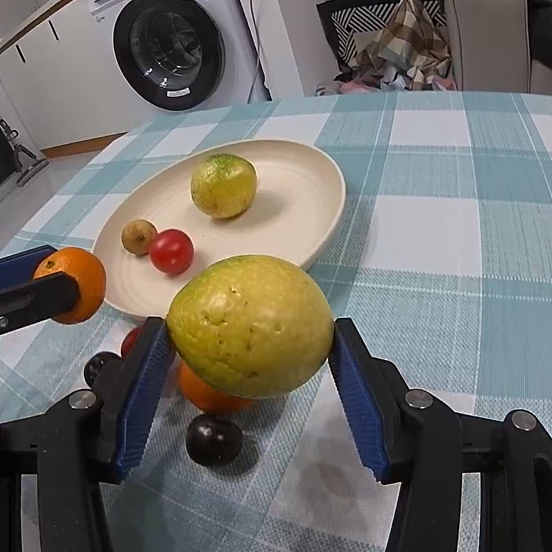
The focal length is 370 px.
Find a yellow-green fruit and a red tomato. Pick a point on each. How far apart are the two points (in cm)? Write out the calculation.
Yellow-green fruit: pixel (249, 325), depth ~ 9.8 cm
Red tomato: pixel (172, 248), depth ~ 24.4 cm
Difference across the image ~ 5.4 cm
Depth difference = 24.4 - 9.8 = 14.6 cm
Total distance = sqrt(difference across the image**2 + depth difference**2) = sqrt(5.4**2 + 14.6**2) = 15.6 cm
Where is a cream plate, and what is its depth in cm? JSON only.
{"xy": [290, 221], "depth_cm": 26.5}
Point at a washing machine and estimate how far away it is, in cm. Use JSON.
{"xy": [175, 32], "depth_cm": 136.9}
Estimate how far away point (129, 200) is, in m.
0.322
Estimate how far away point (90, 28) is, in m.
1.349
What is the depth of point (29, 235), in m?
0.404
